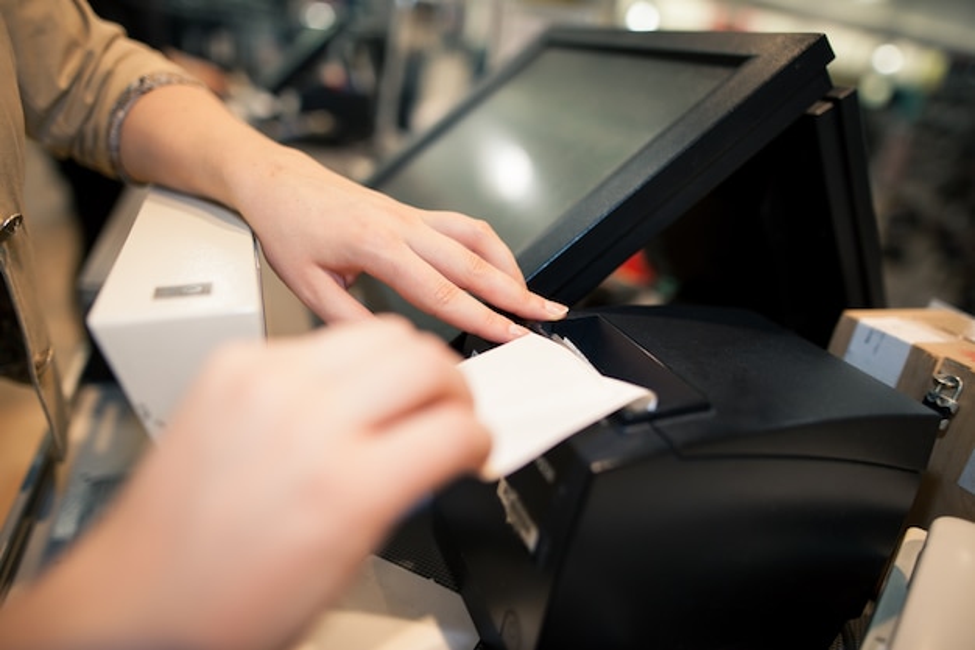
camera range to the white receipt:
330mm
